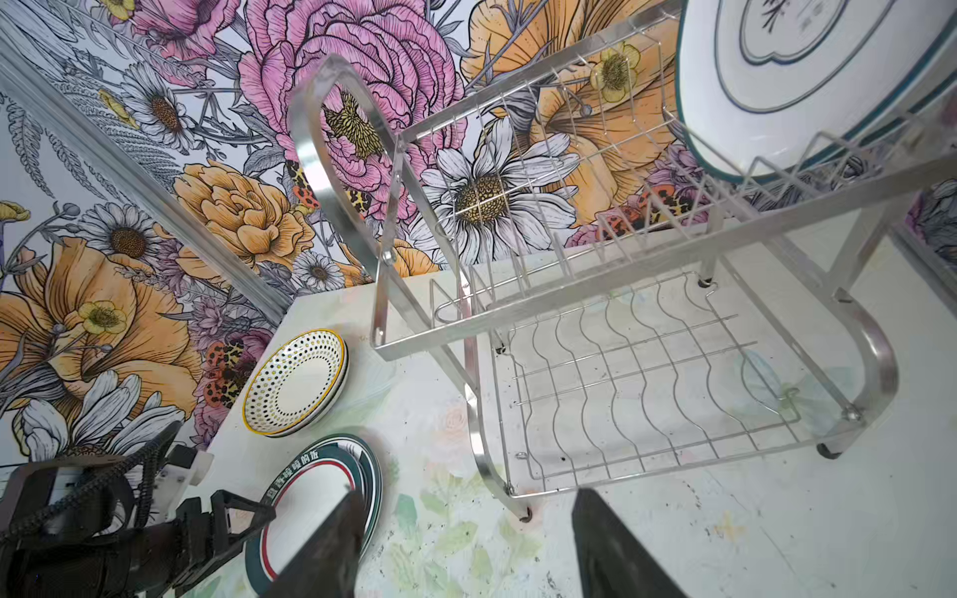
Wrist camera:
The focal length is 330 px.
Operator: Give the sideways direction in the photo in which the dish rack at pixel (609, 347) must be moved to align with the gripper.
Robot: Left
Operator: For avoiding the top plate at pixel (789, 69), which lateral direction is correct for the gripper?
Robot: Left
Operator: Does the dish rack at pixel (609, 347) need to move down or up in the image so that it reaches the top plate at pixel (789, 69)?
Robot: Up
